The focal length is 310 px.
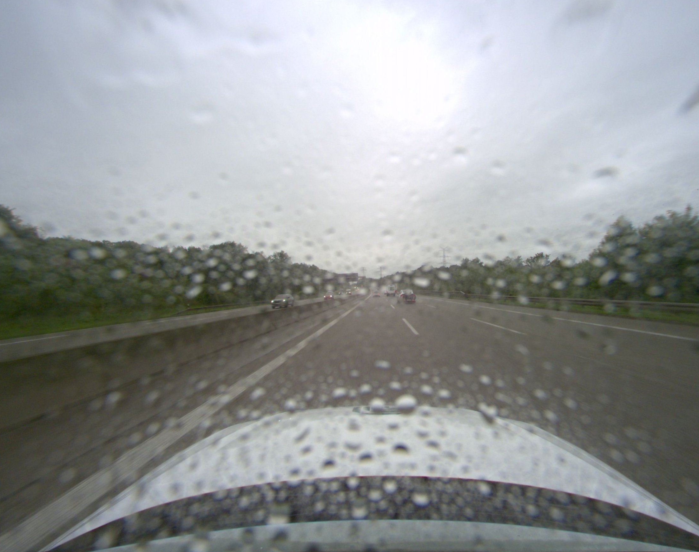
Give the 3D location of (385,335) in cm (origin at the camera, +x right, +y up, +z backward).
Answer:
(128, -201, -1040)

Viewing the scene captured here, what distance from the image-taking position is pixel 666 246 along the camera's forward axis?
636 inches

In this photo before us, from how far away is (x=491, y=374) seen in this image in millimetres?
5176

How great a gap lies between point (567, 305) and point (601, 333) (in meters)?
12.6

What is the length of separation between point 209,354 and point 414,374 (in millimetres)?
5468

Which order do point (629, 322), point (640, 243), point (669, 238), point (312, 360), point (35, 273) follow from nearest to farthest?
point (312, 360) < point (629, 322) < point (669, 238) < point (640, 243) < point (35, 273)

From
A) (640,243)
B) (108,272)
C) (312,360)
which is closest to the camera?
(312,360)

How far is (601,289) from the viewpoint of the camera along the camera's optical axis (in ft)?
70.3

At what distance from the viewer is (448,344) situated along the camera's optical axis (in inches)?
326

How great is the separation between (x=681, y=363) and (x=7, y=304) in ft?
121

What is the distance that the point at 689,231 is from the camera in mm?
15645

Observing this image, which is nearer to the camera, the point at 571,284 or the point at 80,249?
the point at 571,284

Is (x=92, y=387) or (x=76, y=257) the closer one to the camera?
(x=92, y=387)

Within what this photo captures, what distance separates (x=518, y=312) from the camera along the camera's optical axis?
17988mm

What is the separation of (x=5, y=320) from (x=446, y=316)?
3074cm

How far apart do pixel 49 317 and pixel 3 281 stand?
3649mm

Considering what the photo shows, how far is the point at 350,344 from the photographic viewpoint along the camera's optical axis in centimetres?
873

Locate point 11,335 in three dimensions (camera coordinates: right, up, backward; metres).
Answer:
(-20.46, -3.64, -20.40)

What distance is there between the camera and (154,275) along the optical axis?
146 ft

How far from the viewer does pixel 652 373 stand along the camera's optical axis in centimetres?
488

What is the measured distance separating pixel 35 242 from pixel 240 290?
3090 centimetres

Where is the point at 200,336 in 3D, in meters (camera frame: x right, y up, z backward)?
(-3.75, -1.54, -8.13)

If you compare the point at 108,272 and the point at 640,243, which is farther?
the point at 108,272
